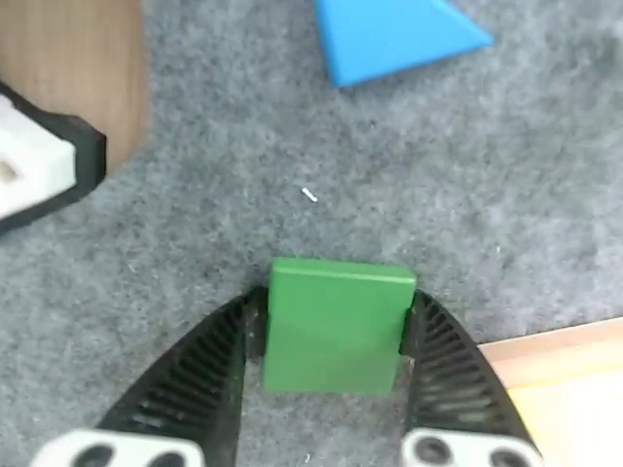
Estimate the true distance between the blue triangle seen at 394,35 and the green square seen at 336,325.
0.071 metres
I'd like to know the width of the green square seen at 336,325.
0.036 metres
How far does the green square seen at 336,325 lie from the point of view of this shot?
0.115 metres
